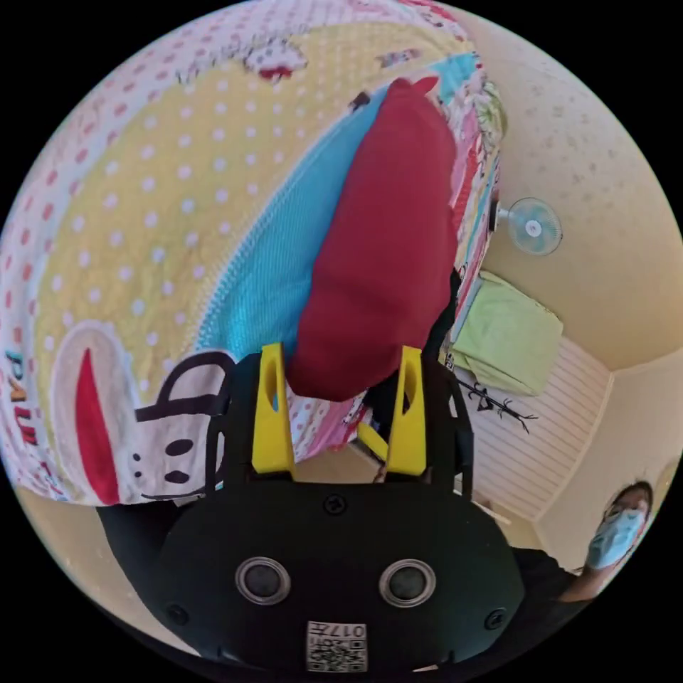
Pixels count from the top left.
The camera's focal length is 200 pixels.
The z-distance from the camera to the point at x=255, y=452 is 0.065 m.
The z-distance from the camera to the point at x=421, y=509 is 0.044 m.
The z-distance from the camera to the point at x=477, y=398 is 1.830 m.
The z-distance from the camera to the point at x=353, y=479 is 1.206 m.
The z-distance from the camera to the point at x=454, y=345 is 1.744 m.
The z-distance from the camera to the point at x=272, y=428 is 0.074 m.
